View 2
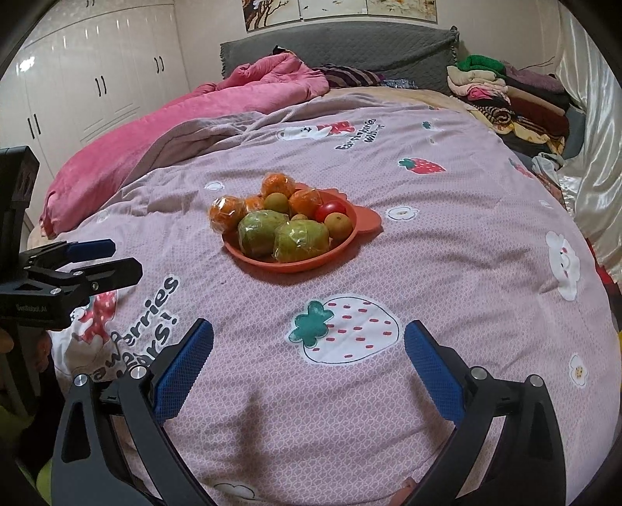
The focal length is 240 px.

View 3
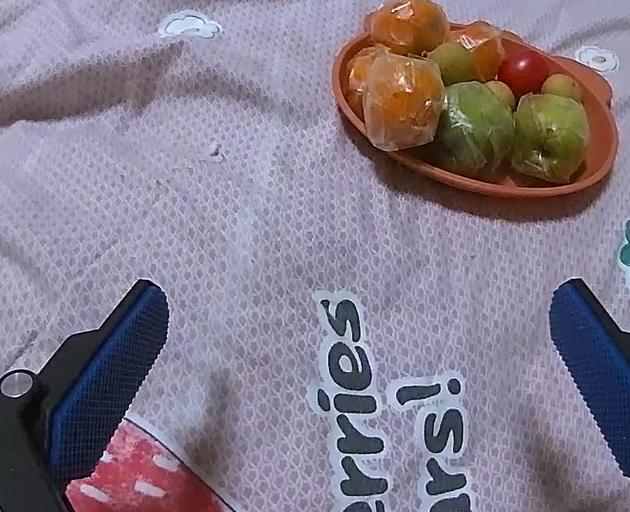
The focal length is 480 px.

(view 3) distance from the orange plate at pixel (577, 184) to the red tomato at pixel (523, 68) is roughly 0.088 meters
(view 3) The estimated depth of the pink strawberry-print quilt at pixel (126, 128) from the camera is 0.212 meters.
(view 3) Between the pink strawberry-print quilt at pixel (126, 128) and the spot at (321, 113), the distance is 0.096 meters.
